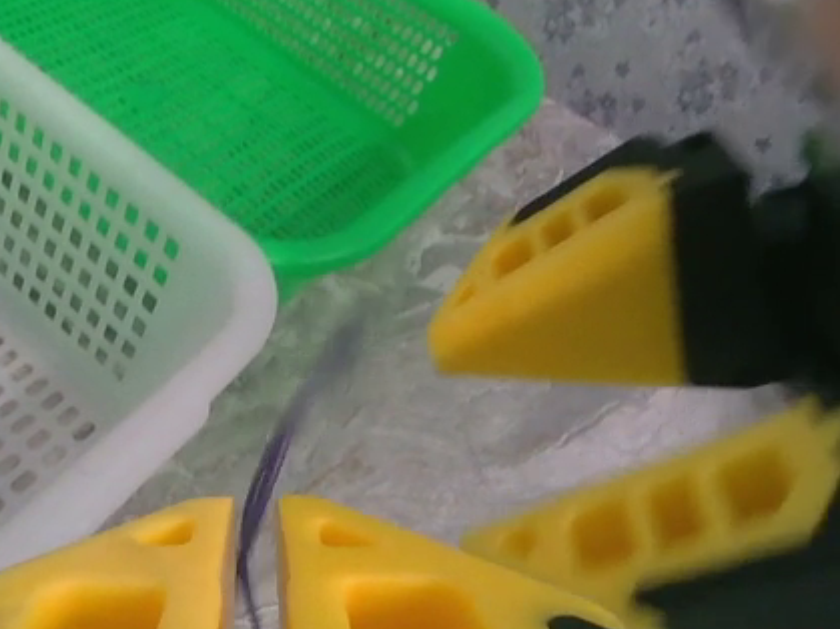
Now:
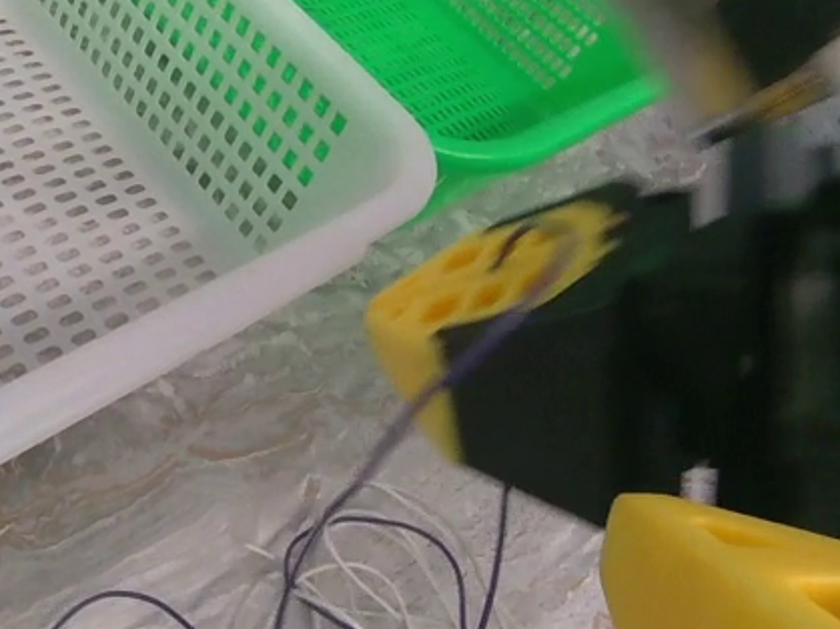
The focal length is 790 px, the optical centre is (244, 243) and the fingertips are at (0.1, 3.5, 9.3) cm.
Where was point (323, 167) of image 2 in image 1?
[165, 291]
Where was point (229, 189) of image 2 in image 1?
[77, 318]
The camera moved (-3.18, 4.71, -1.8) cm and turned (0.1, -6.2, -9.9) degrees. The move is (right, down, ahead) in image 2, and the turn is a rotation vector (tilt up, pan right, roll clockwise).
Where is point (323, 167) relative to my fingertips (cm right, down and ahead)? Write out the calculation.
In image 1: (165, 291)
Lens distortion: small
Without the rotation = (165, 291) rotated by (-0.1, 6.2, 9.9) degrees = (243, 285)
Disparity in y = 285 − 167 = 118 px
Pixels from centre = 285 − 243 = 42 px
Depth = (focal length × move down − pixels from centre × move ahead) / disparity = (790 × 4.71 − 42 × (-1.8)) / 118 = (3720.9 − (-75.6)) / 118 = 3796.5 / 118 = 32.2 cm
Right of the camera = (x − centre x) × depth / focal length = (323 − 244) × 32.2 / 790 = 3.2 cm
Down from the camera = (y − centre y) × depth / focal length = (167 − 243) × 32.2 / 790 = -3.1 cm
Offset = (right, down, depth) − fingertips = (3.2, -3.1, 32.2) − (0.1, 3.5, 9.3) = (3.1, -6.6, 22.9) cm
Would closing now pinch that exact spot? no
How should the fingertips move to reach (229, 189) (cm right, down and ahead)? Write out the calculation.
In image 1: (77, 318)
Lens distortion: small
Without the rotation = (77, 318) rotated by (-0.1, 6.2, 9.9) degrees = (154, 296)
Disparity in y = 296 − 189 = 107 px
Pixels from centre = 296 − 243 = 53 px
Depth = (focal length × move down − pixels from centre × move ahead) / disparity = (790 × 4.71 − 53 × (-1.8)) / 107 = (3720.9 − (-95.4)) / 107 = 3816.3 / 107 = 35.7 cm
Right of the camera = (x − centre x) × depth / focal length = (229 − 244) × 35.7 / 790 = -0.7 cm
Down from the camera = (y − centre y) × depth / focal length = (189 − 243) × 35.7 / 790 = -2.4 cm
Offset = (right, down, depth) − fingertips = (-0.7, -2.4, 35.7) − (0.1, 3.5, 9.3) = (-0.8, -5.9, 26.4) cm
Would closing now pinch that exact spot? no
